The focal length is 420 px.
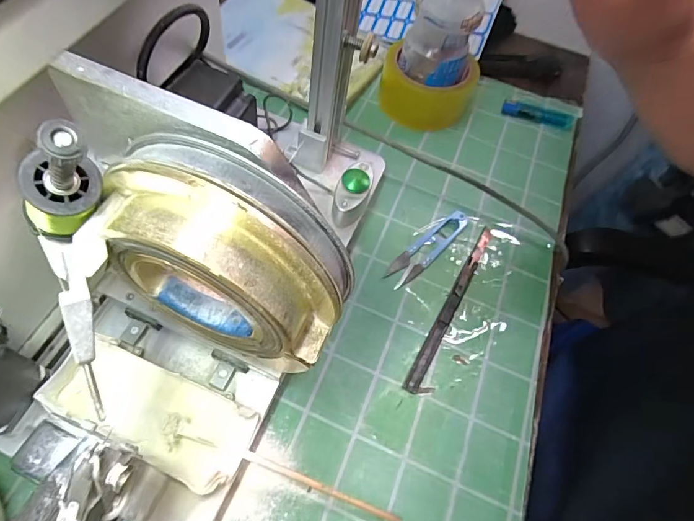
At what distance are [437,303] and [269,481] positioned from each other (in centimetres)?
19.2

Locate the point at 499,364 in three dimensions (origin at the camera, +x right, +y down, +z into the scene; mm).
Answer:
(122, 84, 351)

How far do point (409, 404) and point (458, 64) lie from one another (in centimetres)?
31.9

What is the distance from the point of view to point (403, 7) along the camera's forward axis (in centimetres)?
53.1

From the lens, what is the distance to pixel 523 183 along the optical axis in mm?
451

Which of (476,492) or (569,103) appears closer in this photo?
(476,492)

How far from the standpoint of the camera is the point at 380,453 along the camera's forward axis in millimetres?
304

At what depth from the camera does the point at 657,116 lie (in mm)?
310

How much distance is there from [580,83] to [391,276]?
0.375 m

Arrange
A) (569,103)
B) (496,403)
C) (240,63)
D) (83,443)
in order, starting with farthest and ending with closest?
(569,103) > (240,63) > (496,403) > (83,443)

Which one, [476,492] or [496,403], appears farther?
[496,403]

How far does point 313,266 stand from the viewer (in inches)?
6.31

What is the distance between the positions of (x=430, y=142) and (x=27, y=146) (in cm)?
36.8

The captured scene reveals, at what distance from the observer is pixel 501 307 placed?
14.85 inches

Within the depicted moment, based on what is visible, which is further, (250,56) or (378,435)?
(250,56)

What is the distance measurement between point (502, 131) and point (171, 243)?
1.420 feet

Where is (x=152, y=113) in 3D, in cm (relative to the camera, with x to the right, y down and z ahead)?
(-7.5, -5.7, 15.9)

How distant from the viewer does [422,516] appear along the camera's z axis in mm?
289

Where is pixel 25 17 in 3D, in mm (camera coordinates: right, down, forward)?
(-130, -98, 163)

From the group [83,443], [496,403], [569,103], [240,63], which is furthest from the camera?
[569,103]

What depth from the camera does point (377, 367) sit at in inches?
13.19

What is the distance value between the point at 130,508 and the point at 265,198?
8.34 inches

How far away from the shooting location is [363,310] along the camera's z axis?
14.05 inches
